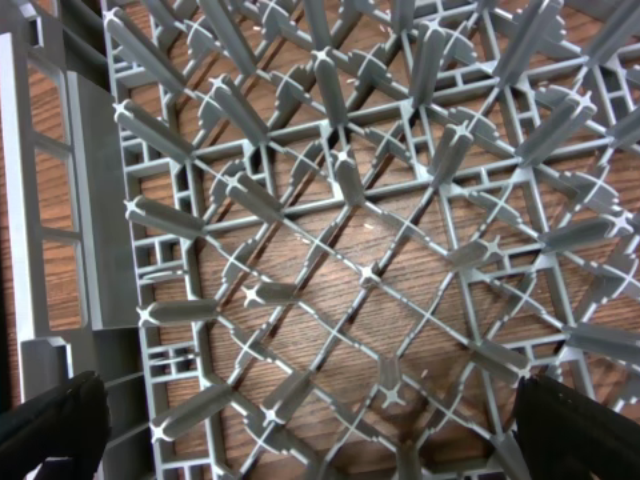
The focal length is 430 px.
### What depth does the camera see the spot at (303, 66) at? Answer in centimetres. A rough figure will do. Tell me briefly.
Estimated at 28 centimetres.

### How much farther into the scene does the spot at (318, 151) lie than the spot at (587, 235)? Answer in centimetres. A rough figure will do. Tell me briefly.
By about 8 centimetres.

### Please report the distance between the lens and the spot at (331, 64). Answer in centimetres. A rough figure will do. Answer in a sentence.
It's 20 centimetres away.

